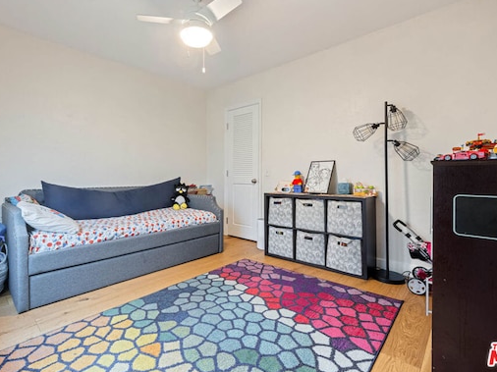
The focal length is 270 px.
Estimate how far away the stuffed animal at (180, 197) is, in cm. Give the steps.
Edges: (180, 182), (180, 209)
Real size ≈ 37.4 cm
Size in pixels = 209 - 182 = 27 px
Depth = focal length × real size / size in pixels = 270 × 37.4 / 27 = 374.0 cm
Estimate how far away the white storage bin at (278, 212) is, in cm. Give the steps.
Edges: (280, 197), (280, 226)
Real size ≈ 33.7 cm
Size in pixels = 226 - 197 = 29 px
Depth = focal length × real size / size in pixels = 270 × 33.7 / 29 = 313.8 cm
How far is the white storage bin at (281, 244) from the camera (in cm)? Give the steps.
Edges: (280, 227), (280, 257)
Real size ≈ 34.3 cm
Size in pixels = 257 - 227 = 30 px
Depth = focal length × real size / size in pixels = 270 × 34.3 / 30 = 308.7 cm
